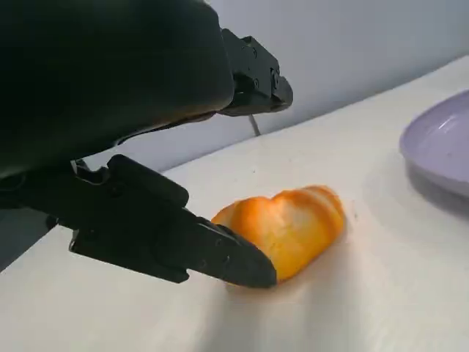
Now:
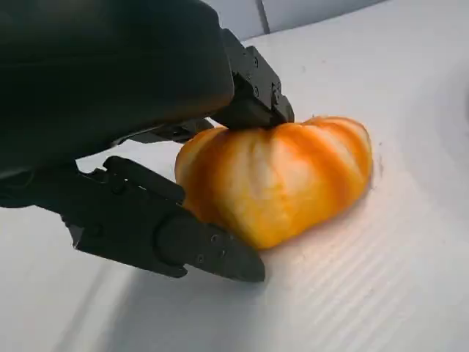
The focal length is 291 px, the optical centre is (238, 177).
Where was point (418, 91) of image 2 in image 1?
[374, 163]
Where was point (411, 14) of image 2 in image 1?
[363, 114]
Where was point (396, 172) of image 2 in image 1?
[365, 216]
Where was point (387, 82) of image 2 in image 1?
[352, 160]
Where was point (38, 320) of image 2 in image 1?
out of view
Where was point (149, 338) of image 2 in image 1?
out of view
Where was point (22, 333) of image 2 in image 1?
out of view
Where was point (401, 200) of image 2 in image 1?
[371, 233]
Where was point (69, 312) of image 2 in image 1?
out of view
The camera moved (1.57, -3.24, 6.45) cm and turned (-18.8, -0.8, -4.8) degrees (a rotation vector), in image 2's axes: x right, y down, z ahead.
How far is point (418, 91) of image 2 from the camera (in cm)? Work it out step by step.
Match in image 1: (374, 163)
Lens distortion: small
With the camera's turn undone = (374, 163) rotated by (18.8, 0.8, 4.8) degrees = (393, 75)
Disparity in x = 393 − 418 = -25 px
Pixels from centre = 393 − 238 = 155 px
Depth = (focal length × move right − pixels from centre × move ahead) ÷ disparity = (291 × 1.57 − 155 × 6.45) ÷ (-25) = (456.87 − 999.75) ÷ (-25) = -542.88 ÷ (-25) = 21.7 cm
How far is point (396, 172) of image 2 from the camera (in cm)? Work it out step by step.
Match in image 1: (365, 216)
Lens distortion: small
With the camera's turn undone = (365, 216) rotated by (18.8, 0.8, 4.8) degrees = (371, 131)
Disparity in y = 131 − 172 = -41 px
Pixels from centre = 131 − 177 = -46 px
Depth = (focal length × move down − pixels from centre × move ahead) ÷ disparity = (291 × (-3.24) − (-46) × 6.45) ÷ (-41) = (-942.84 − (-296.7)) ÷ (-41) = -646.14 ÷ (-41) = 15.8 cm
